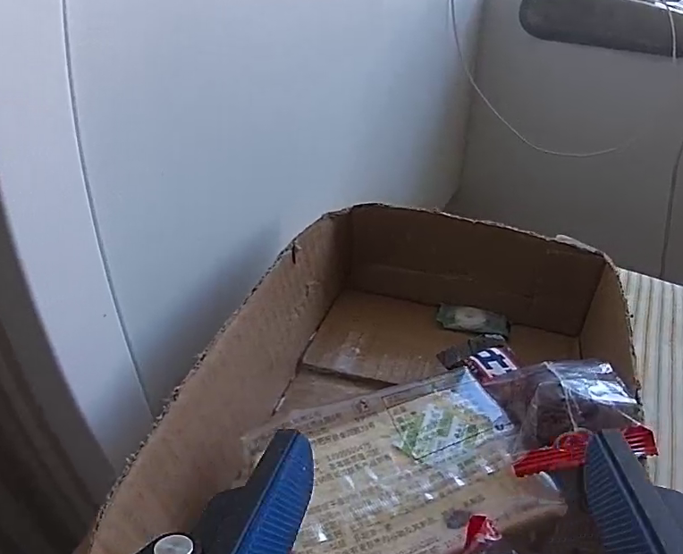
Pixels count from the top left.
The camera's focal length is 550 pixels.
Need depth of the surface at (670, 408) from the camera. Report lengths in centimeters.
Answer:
The depth is 26.5 cm.
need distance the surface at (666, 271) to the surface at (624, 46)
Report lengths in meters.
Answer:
Straight line: 0.322 m.
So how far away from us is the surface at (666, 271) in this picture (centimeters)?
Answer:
About 67.4 cm from the camera.
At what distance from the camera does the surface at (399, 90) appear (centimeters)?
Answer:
Its depth is about 45.9 cm.
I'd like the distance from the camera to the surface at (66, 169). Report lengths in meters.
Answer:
That's 0.170 m.
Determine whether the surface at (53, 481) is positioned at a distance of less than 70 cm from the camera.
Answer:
yes
